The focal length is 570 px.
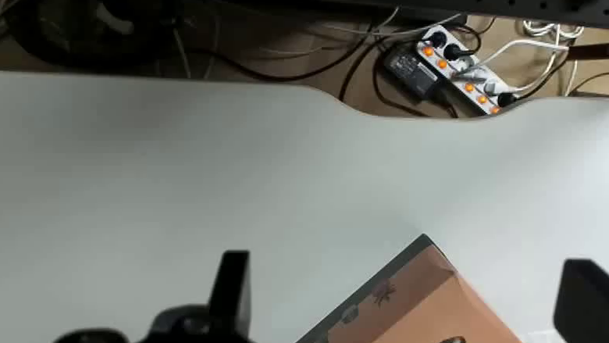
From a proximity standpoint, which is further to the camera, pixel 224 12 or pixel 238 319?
pixel 224 12

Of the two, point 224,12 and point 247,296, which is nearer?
point 247,296

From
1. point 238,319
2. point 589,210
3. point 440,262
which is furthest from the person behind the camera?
point 589,210

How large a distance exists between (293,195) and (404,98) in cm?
100.9

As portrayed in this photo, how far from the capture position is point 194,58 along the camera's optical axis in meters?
1.540

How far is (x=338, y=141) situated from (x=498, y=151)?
0.183 metres

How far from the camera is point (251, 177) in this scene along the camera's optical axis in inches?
25.34

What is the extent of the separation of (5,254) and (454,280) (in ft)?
1.616

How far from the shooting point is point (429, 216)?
0.667 m

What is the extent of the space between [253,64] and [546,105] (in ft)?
3.315

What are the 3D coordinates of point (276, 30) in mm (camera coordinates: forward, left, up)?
(1543, 74, 372)

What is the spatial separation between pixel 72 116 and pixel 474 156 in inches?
17.54

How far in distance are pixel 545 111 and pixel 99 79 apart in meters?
0.489

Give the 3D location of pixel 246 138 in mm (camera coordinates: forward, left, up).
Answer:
(635, 64, 36)

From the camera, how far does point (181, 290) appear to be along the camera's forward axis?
66.5 centimetres

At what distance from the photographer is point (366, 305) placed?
2.048ft

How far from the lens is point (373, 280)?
66.7 cm

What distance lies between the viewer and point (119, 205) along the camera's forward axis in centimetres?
64.0

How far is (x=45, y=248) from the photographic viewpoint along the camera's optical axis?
2.116 feet

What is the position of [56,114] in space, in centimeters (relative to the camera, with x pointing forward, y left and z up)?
(61.5, 26.5, 6.0)

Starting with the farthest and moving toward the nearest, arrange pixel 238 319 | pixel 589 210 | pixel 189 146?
pixel 589 210
pixel 189 146
pixel 238 319

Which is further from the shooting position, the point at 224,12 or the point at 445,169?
the point at 224,12

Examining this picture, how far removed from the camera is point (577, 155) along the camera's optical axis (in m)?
0.665
